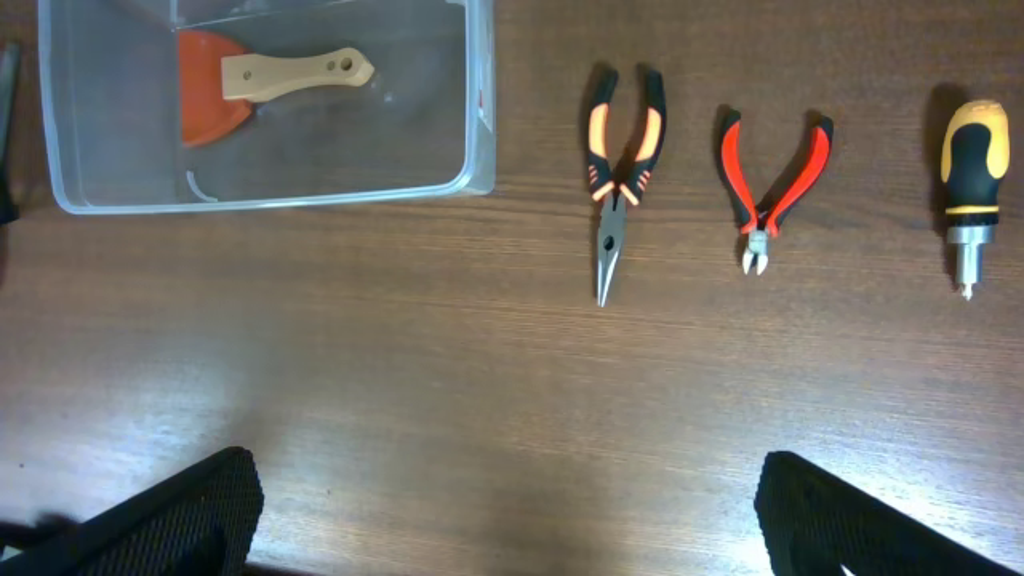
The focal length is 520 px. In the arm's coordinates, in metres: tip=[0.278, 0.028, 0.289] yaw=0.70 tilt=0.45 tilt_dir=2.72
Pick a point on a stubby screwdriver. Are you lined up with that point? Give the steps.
Stubby screwdriver: at (972, 167)
Where the gripper would land: (591, 323)
Gap right in the picture ≈ 0.228 m
Gap up in the picture ≈ 0.105 m
Picture right, in the arm's axes = (cos(yaw), sin(yaw)) = (cos(0.70), sin(0.70)) = (0.765, 0.644)
Picture up, in the arm's axes = (-sin(yaw), cos(yaw)) = (-0.644, 0.765)
Move = gap right · picture right + gap up · picture up = 0.228 · (0.765, 0.644) + 0.105 · (-0.644, 0.765) = (0.107, 0.227) m
Target = tip + move = (0.278, 0.028) + (0.107, 0.227) = (0.385, 0.255) m
Length of the move = √(0.107² + 0.227²) = 0.251 m
Lined up (within 0.02 m)? 0.251 ≥ 0.02, so no
